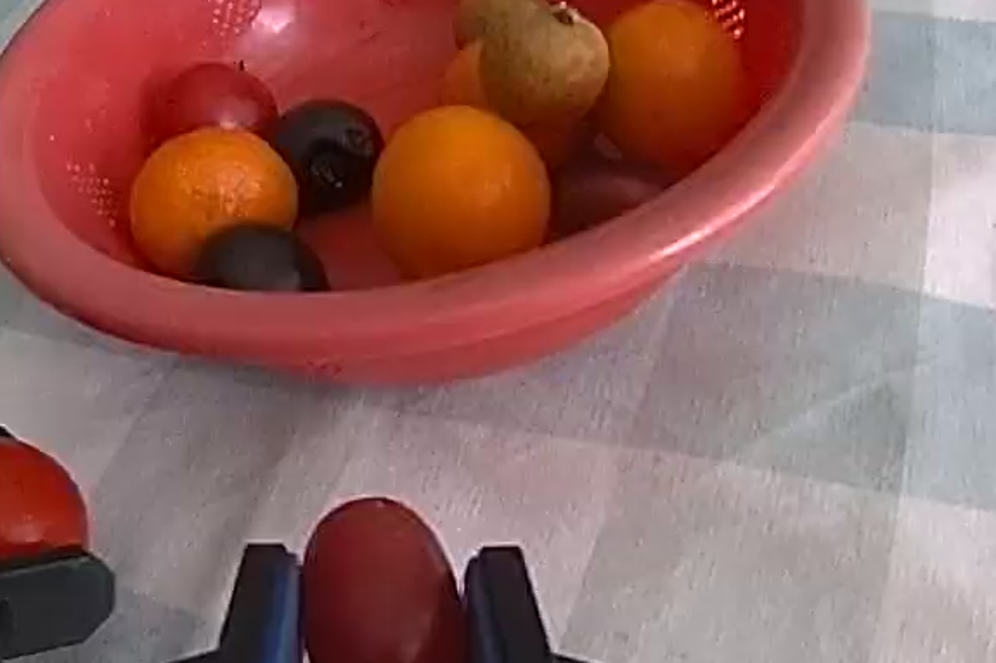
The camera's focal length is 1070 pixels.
[request] In a y-up frame laid over the photo, is the y component of the offset vector from the pear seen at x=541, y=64 toward the dark red oval fruit seen at x=387, y=627 positive or negative?
[reply] Negative
[request] If I stand where the camera is, which way do I move my hand to go from the dark red oval fruit seen at x=387, y=627 to the pear, left or right?
[reply] Right
[request] If this scene were split into depth-ordered layers for compositing, would the layer for the dark red oval fruit seen at x=387, y=627 sit below the layer for the pear?
[reply] No
